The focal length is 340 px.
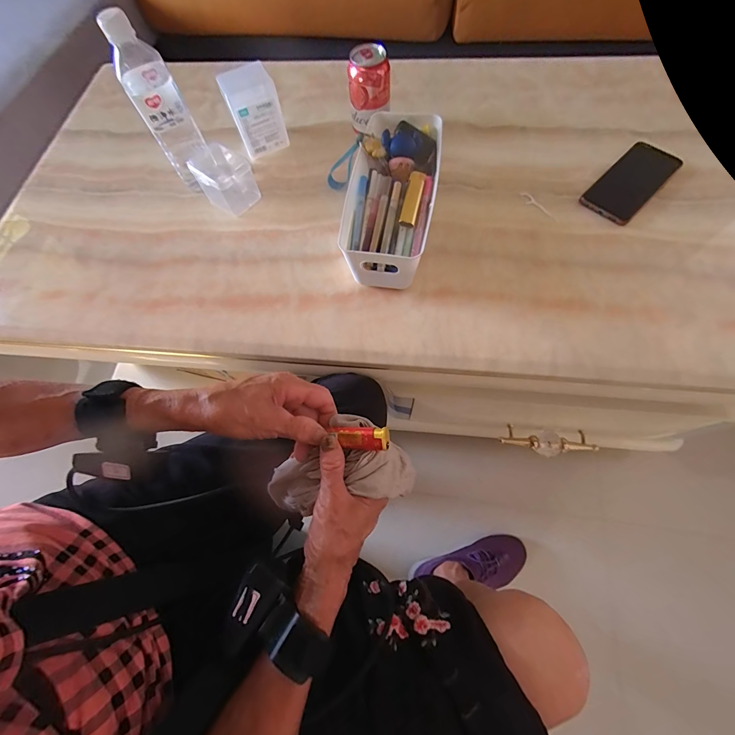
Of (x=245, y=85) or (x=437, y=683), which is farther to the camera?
(x=245, y=85)

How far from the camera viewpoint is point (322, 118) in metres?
0.638

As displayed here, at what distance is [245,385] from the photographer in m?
0.293

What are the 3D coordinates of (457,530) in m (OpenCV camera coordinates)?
(0.195, 0.354, 0.745)

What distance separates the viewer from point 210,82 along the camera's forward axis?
683 mm

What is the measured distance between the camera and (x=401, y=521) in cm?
77.3

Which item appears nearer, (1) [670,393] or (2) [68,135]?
(1) [670,393]

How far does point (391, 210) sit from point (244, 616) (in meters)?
0.462

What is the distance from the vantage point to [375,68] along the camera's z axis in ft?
1.657

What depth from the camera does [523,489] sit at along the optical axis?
0.750m

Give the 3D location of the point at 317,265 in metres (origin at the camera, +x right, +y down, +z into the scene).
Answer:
(-0.072, -0.147, 0.497)

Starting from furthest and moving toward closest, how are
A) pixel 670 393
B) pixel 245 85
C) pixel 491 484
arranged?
pixel 491 484
pixel 245 85
pixel 670 393

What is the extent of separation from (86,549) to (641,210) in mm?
779

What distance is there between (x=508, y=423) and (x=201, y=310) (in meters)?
0.556

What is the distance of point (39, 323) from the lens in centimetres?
49.3

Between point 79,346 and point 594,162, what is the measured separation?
82.5cm

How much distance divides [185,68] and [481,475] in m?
1.074

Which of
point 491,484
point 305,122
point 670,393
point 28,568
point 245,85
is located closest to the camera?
point 28,568

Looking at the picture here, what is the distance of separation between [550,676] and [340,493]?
0.734 feet

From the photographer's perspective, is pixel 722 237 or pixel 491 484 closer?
pixel 722 237

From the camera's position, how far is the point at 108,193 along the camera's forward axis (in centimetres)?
58.3

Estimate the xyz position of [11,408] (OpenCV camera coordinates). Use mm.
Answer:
(-277, 32, 267)

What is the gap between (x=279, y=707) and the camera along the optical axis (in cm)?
25.3
